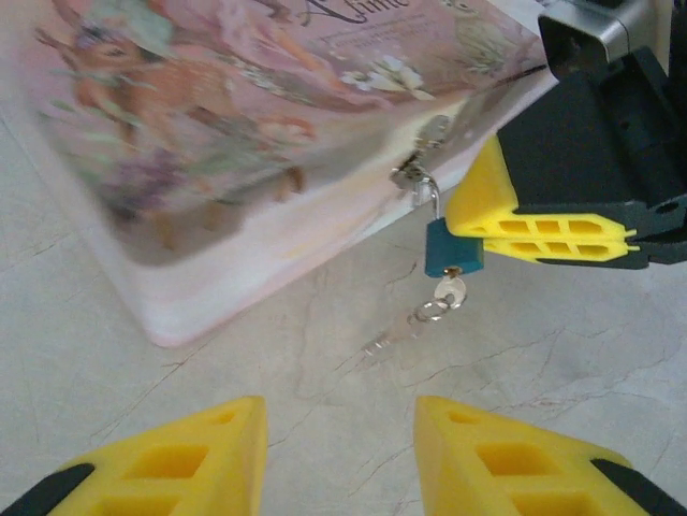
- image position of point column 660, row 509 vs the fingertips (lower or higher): Lower.
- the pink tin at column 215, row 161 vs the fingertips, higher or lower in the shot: Higher.
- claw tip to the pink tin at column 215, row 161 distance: 0.078 meters.
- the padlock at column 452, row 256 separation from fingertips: 0.100 meters.
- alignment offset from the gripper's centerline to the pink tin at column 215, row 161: Left by 0.036 meters; up by 0.044 meters.
